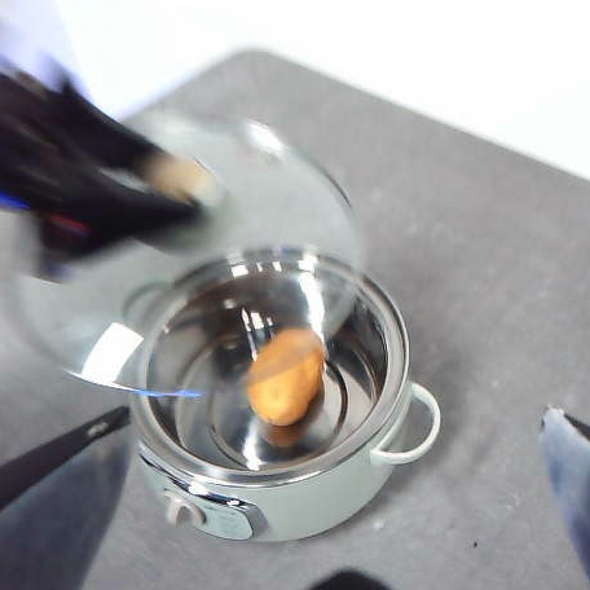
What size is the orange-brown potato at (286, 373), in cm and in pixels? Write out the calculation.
True span ~ 9.1 cm
Opposite edges: (261, 417), (312, 331)
Span in the image = sqrt((312 - 261)**2 + (417 - 331)**2) = 100 px
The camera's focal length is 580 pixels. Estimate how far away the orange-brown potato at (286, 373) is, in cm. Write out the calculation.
Depth = focal length * true span / span in the image = 580 * 9.1 / 100 = 52.8 cm
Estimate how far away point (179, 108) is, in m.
0.957
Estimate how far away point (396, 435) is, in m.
0.463
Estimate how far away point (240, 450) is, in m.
0.538
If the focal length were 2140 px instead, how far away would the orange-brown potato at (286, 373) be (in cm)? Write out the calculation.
Depth = focal length * true span / span in the image = 2140 * 9.1 / 100 = 194.7 cm
